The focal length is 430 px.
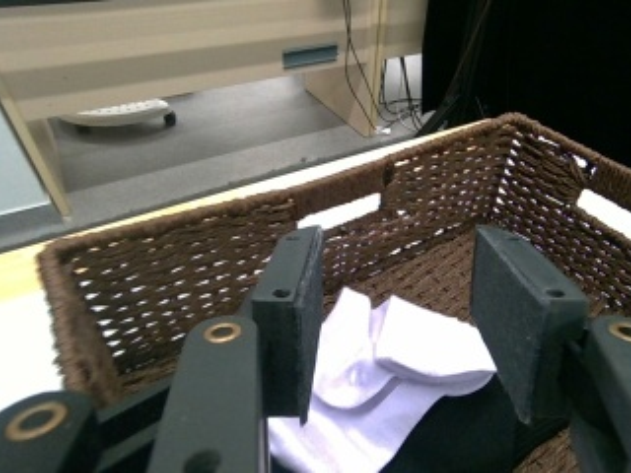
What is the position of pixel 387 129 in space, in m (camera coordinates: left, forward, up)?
(-0.318, 1.861, 0.472)

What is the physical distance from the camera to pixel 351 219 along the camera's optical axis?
13.73 inches

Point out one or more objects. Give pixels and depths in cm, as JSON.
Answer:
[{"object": "white sock", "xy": [399, 359], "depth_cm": 25.7}, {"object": "dark garment", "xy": [452, 422], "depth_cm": 26.6}]

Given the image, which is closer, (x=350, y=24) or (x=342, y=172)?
(x=342, y=172)

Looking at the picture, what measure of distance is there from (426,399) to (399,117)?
5.889 ft

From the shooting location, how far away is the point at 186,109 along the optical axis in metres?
2.031

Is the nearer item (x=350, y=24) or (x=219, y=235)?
(x=219, y=235)

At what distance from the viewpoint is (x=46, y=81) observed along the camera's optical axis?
124.6cm

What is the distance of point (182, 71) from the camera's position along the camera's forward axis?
1.383 m

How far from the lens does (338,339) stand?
0.970ft

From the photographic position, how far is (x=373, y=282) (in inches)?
14.84

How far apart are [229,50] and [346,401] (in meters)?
1.367

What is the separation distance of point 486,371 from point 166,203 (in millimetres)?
1402

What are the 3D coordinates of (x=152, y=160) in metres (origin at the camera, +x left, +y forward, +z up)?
(0.621, 1.704, 0.292)

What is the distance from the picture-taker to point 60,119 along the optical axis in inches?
75.58

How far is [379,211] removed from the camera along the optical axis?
1.167 ft

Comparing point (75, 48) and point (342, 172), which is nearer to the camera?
point (342, 172)

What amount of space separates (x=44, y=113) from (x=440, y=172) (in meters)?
1.313
